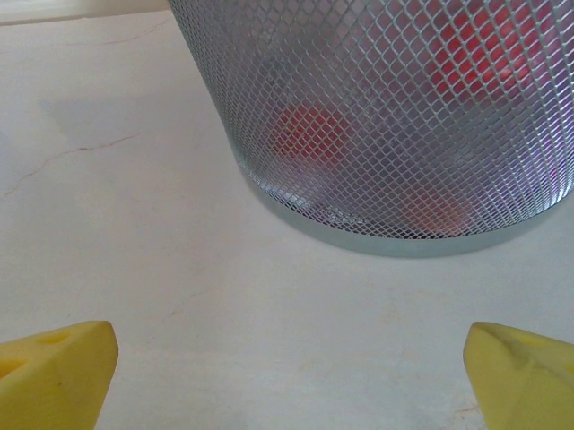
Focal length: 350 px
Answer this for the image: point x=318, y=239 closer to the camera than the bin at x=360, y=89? Nope.
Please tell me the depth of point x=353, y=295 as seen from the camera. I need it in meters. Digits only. 0.162
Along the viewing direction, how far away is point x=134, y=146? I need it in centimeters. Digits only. 25.3
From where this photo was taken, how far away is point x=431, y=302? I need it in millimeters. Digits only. 155
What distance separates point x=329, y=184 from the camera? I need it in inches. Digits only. 5.7
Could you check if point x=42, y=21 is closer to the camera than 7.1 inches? Nope.
